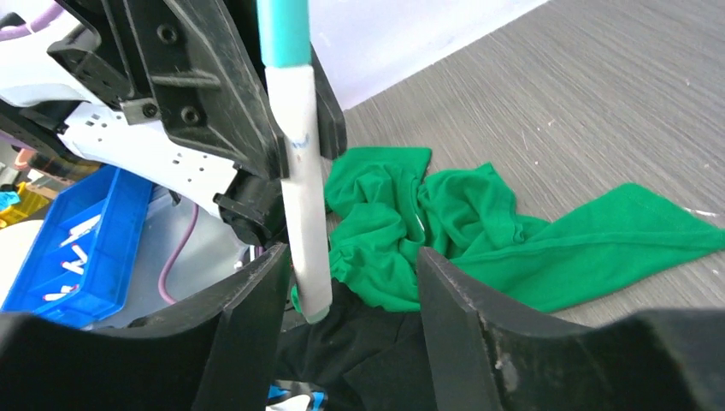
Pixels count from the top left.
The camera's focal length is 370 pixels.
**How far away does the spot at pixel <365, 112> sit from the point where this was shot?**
65.0 cm

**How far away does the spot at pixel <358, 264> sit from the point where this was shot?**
42.8 cm

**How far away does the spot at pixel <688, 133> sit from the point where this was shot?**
39.1 cm

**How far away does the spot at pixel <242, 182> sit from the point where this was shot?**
43.1 cm

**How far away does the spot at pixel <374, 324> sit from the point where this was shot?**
34.2 cm

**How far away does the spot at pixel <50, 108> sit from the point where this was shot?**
39.2 cm

